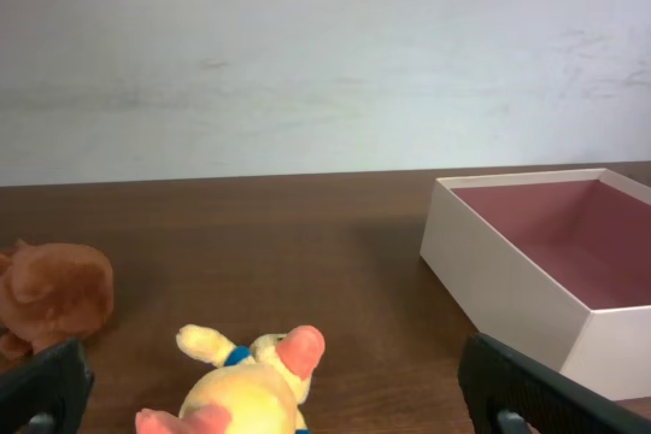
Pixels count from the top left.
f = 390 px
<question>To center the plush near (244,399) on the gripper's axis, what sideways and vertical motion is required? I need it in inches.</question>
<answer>left 0.7in, down 4.1in</answer>
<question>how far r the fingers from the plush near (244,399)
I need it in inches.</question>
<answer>about 5.0in</answer>
